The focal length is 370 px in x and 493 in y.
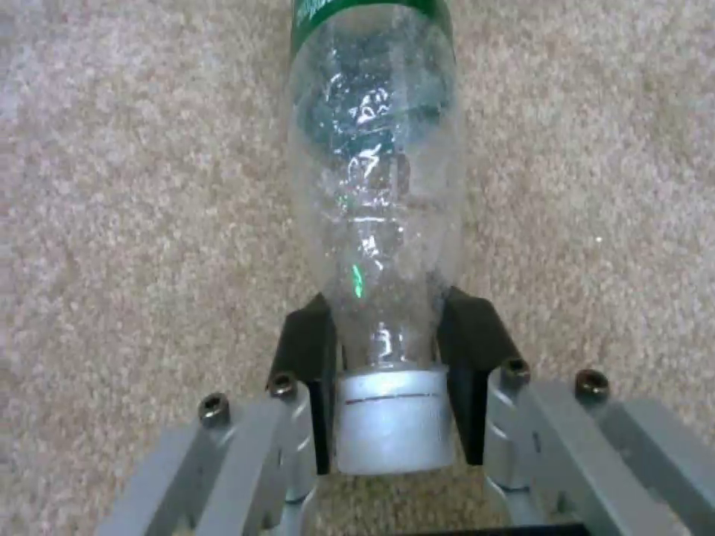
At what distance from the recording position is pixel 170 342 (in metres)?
0.13

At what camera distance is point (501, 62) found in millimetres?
177

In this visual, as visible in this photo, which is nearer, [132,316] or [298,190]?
[298,190]

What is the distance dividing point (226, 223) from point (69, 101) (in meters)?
0.09

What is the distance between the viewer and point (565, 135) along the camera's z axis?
164 millimetres

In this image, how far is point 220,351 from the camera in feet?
0.43

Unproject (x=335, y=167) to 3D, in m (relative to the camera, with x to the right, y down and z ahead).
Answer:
(-0.006, -0.021, 0.107)

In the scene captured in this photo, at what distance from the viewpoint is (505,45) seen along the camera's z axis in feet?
0.59

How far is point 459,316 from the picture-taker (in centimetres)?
10.3

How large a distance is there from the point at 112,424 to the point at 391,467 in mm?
95

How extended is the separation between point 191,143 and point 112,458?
3.80 inches

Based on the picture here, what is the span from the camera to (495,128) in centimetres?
16.5

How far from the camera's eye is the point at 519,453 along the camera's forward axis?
0.261 feet

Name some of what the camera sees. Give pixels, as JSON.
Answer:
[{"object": "green label", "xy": [357, 6]}]

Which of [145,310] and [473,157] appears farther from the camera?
[473,157]

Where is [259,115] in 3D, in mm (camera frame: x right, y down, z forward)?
(-44, -50, 166)

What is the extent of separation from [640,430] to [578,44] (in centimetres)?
16.6

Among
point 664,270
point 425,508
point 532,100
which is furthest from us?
point 532,100
